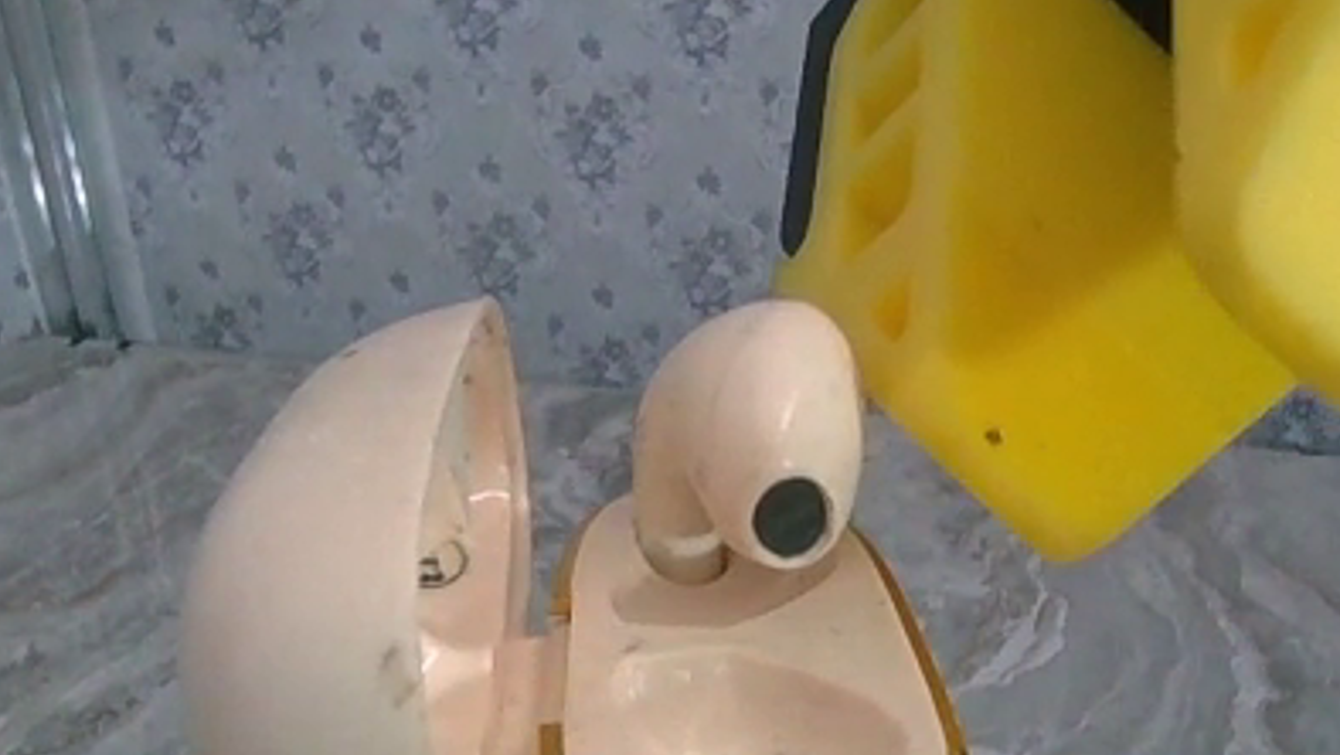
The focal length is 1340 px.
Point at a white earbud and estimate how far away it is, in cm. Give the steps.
Location: (749, 450)
Edge pixels: (748, 307), (748, 559)
Span in the image = 559 − 307 = 252 px
Real span ≈ 1.4 cm
Distance = focal length × real span ÷ span in the image = 1340 × 1.4 ÷ 252 = 7.4 cm
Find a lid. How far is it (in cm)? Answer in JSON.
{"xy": [355, 600], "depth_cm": 6.2}
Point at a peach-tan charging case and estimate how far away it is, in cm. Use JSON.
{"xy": [739, 746], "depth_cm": 7.0}
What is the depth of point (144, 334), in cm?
76.7
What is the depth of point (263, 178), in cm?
71.1
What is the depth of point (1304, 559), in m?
0.500
